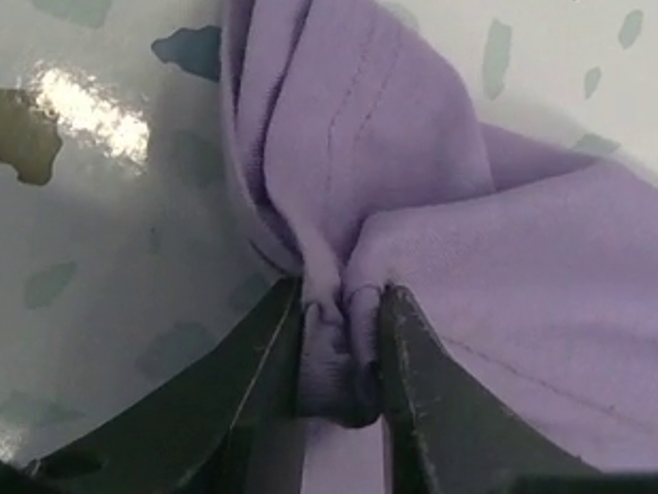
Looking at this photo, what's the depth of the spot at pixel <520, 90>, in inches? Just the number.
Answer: 8.1
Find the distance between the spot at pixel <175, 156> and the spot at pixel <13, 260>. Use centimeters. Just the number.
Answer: 3.6
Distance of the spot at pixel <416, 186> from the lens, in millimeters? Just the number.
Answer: 187
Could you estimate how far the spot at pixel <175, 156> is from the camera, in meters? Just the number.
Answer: 0.171
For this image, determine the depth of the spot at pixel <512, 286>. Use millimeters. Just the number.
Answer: 202
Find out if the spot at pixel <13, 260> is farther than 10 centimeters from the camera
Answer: Yes
